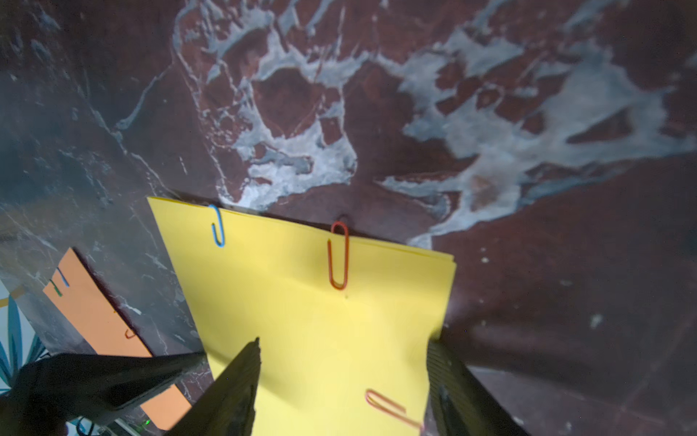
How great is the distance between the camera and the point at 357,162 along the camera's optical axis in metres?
0.08

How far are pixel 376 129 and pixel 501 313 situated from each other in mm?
69

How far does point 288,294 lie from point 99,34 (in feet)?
0.45

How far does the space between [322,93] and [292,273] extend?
7.1 cm

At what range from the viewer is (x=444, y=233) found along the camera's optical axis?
0.255 feet

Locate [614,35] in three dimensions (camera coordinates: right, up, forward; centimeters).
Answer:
(5.5, 3.4, 4.9)

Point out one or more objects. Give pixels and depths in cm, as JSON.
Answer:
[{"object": "blue paperclip", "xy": [218, 230], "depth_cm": 12.2}, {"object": "red paperclip", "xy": [338, 256], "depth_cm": 9.7}]

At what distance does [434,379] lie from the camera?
0.292 ft

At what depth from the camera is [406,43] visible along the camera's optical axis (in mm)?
64

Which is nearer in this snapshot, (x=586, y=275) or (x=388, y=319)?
(x=586, y=275)

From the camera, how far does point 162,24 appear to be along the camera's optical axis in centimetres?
9.2

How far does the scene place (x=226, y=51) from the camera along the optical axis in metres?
0.09

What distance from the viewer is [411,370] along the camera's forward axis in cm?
10.3

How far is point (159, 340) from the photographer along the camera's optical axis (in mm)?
210

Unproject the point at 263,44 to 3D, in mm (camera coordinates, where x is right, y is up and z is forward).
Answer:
(-26, 52, 80)

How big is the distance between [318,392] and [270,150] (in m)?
0.12

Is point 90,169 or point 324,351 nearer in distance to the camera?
point 324,351

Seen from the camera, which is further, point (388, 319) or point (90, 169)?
point (90, 169)
